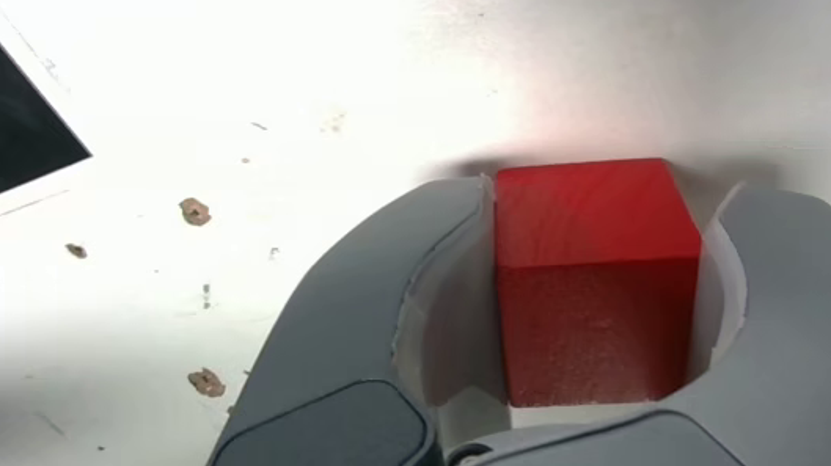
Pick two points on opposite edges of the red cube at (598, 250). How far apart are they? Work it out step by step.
Real span ≈ 5.4 cm
Opposite edges: (594, 162), (605, 402)
Apparent span = √((605 - 594)² + (402 - 162)²) = 240 px
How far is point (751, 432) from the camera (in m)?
0.062
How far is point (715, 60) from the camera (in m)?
0.130
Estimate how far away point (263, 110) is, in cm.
14.0
